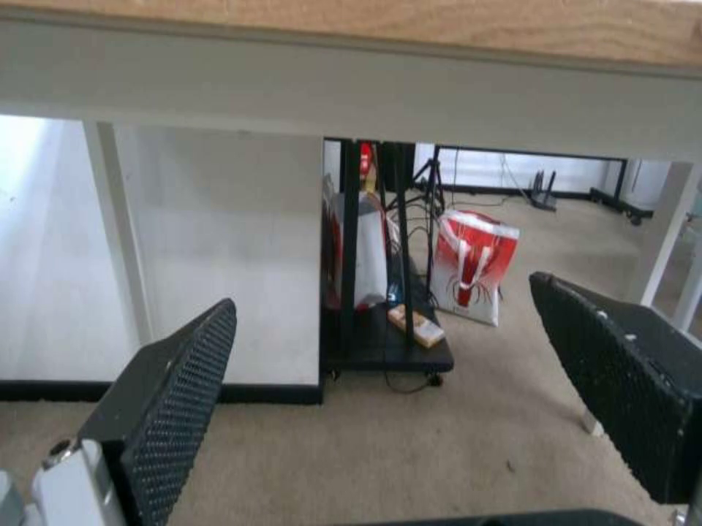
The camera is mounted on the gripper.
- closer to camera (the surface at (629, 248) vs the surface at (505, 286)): The surface at (505, 286).
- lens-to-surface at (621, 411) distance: 7.8 centimetres.
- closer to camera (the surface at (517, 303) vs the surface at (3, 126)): The surface at (3, 126).
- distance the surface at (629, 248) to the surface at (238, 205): 245.1 centimetres.
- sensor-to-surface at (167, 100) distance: 18.7 centimetres.
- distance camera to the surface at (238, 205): 83.8 centimetres.
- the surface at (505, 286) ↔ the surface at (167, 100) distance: 172.2 centimetres.
